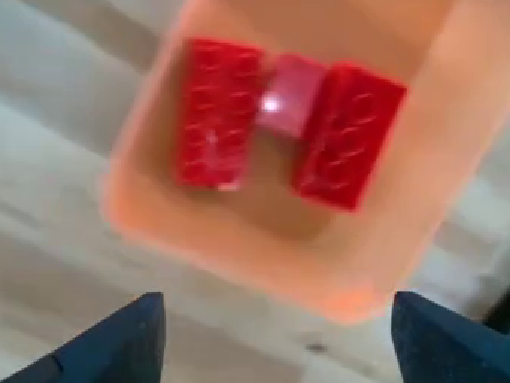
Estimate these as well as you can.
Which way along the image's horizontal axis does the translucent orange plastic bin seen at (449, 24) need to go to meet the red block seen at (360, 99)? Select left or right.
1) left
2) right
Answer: 1) left
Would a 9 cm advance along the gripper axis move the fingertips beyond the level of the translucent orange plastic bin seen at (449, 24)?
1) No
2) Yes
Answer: 1) No
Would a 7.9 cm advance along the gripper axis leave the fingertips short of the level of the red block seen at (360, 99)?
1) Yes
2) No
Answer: 1) Yes
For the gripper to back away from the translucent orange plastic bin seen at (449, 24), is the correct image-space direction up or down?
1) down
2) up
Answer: 1) down
